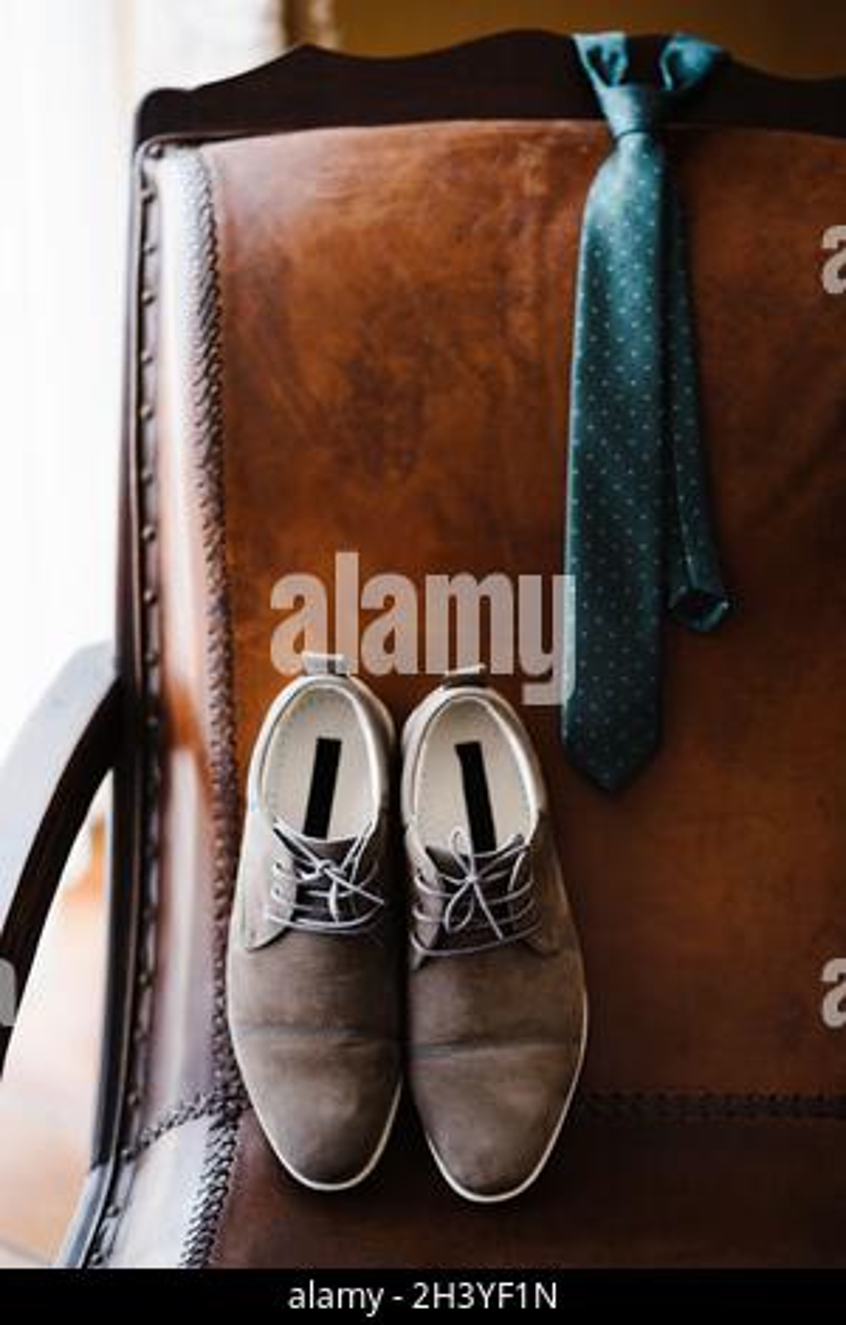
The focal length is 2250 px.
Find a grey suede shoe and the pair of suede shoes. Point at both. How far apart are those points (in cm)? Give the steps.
Grey suede shoe: at (320, 931), depth ≈ 131.7 cm
Pair of suede shoes: at (404, 937), depth ≈ 135.4 cm
Gap in the image plane ≈ 5.0 cm
Depth gap = 135.4 - 131.7 = 3.7 cm
Total distance = sqrt(gap in the image plane^2 + depth gap^2) = sqrt(5.0^2 + 3.7^2) = 6.2 cm
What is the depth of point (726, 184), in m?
1.404
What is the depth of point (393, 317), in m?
1.403
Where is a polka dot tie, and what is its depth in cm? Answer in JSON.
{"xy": [633, 429], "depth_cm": 139.0}
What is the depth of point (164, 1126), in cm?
137.3
